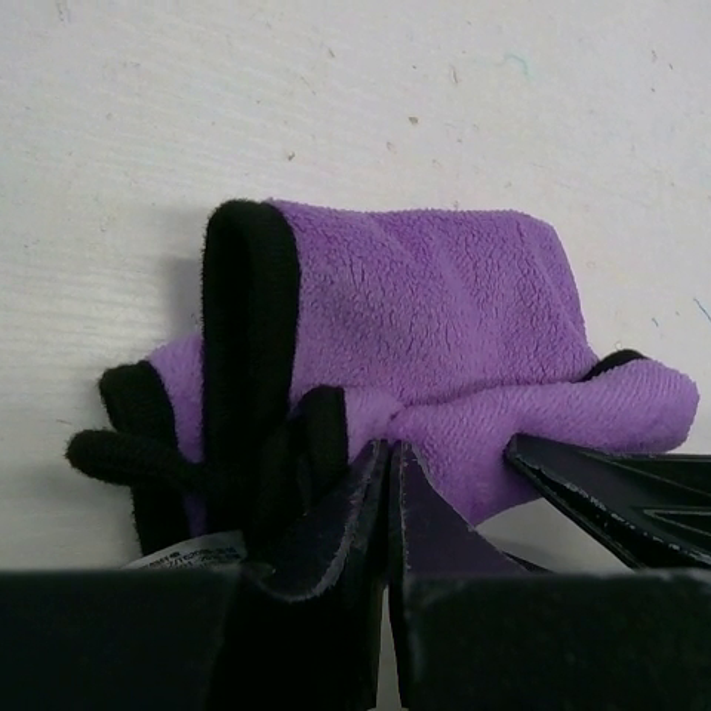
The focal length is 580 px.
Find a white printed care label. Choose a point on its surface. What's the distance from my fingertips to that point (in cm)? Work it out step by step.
Where the fingertips would meet: pixel (392, 455), depth ≈ 14.8 cm
White printed care label: pixel (215, 548), depth ≈ 12.5 cm
Forward = object depth - fingertip depth = 12.5 - 14.8 = -2.3 cm
Right of the fingertips ≈ -3.7 cm
Down from the fingertips ≈ 1.7 cm
Total distance = √(forward² + right² + down²) = √((-2.3)² + (-3.7)² + 1.7²) = 4.7 cm
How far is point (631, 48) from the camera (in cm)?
27.9
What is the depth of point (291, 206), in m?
0.139
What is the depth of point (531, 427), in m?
0.157
